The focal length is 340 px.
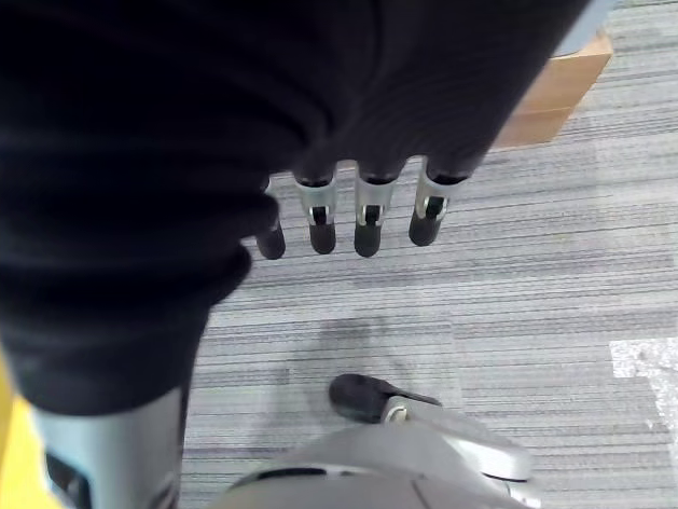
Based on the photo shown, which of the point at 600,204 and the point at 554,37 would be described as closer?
the point at 554,37

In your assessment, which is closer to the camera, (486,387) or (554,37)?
(554,37)

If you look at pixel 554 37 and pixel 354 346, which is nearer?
pixel 554 37

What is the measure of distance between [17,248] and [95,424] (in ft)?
0.107

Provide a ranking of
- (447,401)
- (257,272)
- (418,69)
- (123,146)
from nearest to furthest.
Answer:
(123,146) → (418,69) → (447,401) → (257,272)

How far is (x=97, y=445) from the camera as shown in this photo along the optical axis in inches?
2.26

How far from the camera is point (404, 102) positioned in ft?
0.250

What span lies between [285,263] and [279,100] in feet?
1.923

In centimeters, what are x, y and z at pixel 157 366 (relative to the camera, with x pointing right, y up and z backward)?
(-3.3, -2.0, -6.0)

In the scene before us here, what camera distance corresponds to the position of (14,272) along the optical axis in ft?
0.155

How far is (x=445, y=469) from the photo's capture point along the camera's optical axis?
0.561 ft

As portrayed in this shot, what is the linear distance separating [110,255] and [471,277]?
0.592 m

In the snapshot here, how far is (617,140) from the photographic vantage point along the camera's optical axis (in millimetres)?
617

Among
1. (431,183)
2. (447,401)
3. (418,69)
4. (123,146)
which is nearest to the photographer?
(123,146)

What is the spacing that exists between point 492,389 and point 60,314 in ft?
1.915

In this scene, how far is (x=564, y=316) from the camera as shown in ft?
1.790

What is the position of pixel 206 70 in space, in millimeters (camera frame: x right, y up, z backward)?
(-19, 27, -50)

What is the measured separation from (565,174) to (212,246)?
0.704 meters

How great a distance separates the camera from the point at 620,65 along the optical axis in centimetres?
65.4

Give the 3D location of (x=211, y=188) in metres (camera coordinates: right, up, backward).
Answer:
(-0.022, 0.011, -0.058)

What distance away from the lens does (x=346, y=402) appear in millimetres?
533

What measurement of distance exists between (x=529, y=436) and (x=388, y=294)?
28.7 centimetres

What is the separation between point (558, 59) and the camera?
20.25 inches
